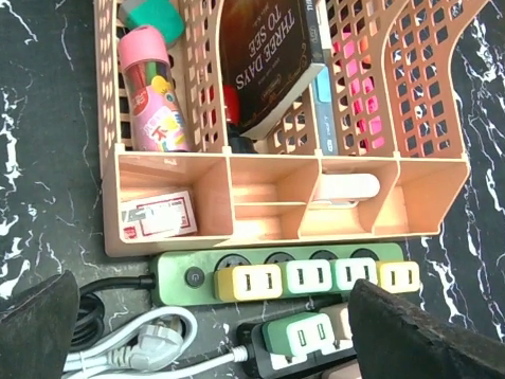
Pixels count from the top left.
how far away is the green power strip @ <185, 270> from the camera in this shot
Measure in inches. Answer in JSON. -> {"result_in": 14.8}
Test item: indicate whether the green power strip @ <185, 270> is located left or right of the gripper. Answer in JSON. -> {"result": "left"}
